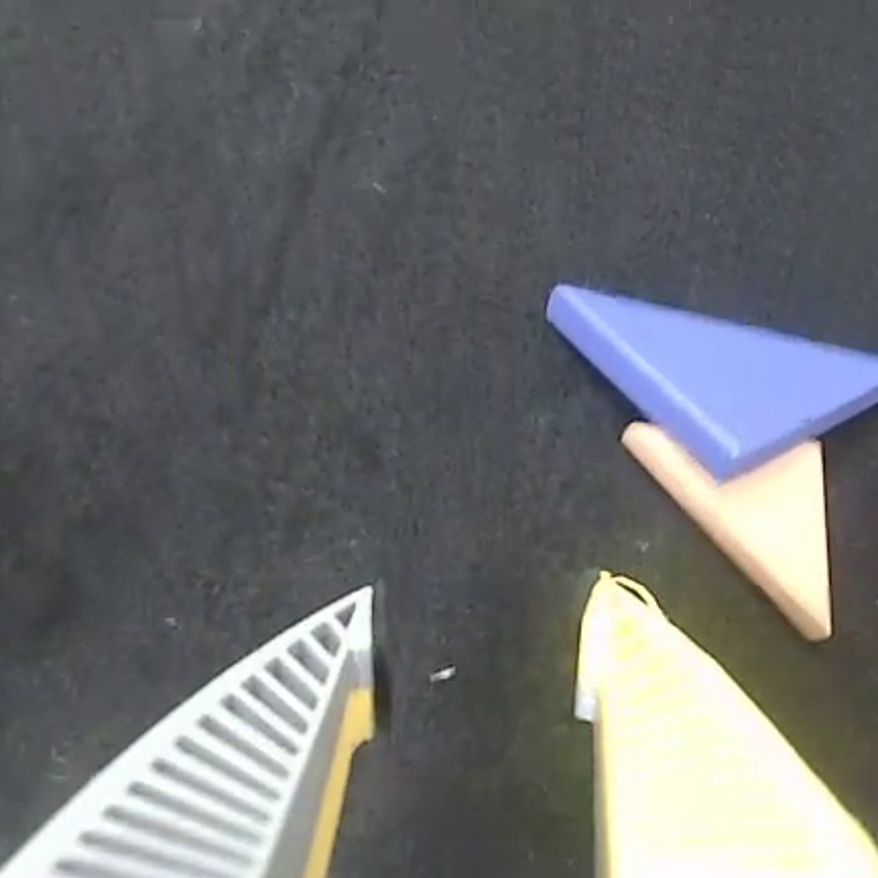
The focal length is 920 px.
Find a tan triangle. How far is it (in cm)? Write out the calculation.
Pixel: (759, 529)
Endpoints: (714, 544), (820, 443)
Apparent span = √((820 - 714)² + (544 - 443)²) = 146 px
Physical span ≈ 2.7 cm
Depth = focal length · physical span / apparent span = 920 · 2.7 / 146 = 17.0 cm
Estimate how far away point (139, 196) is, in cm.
17.8
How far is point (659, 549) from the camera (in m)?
0.166
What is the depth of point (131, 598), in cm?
15.9
